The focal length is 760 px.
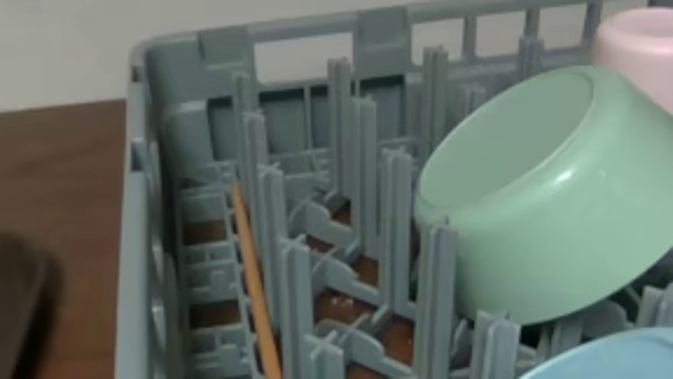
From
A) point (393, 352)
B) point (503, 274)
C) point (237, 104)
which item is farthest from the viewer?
point (237, 104)

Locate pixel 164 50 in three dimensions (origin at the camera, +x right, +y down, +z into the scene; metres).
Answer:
(-0.102, -0.082, 0.437)

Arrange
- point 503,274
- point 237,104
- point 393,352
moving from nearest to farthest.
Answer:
point 503,274
point 393,352
point 237,104

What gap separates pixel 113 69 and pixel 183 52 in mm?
165

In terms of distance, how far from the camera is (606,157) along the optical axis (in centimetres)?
28.8

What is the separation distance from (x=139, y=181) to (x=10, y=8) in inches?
12.95

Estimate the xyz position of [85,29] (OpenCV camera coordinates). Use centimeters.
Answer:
(-19.5, -12.4, 56.6)

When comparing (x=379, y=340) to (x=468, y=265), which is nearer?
(x=468, y=265)

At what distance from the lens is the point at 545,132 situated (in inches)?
12.13

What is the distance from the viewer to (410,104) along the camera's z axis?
1.569 feet

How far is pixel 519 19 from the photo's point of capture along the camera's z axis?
0.497m

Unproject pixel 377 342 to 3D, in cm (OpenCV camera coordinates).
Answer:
(1.6, 6.6, 33.1)

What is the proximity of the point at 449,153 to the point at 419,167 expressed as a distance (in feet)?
0.419

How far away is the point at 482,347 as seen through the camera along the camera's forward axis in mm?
247

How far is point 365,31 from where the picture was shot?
465mm

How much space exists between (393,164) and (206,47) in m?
0.174

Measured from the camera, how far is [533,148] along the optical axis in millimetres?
306

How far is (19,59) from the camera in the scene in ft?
1.863

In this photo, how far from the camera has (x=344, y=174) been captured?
1.495ft

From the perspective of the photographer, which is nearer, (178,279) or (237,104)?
(178,279)

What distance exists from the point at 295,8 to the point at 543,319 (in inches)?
14.23

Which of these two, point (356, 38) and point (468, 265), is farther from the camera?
point (356, 38)

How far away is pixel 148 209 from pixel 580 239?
0.161m
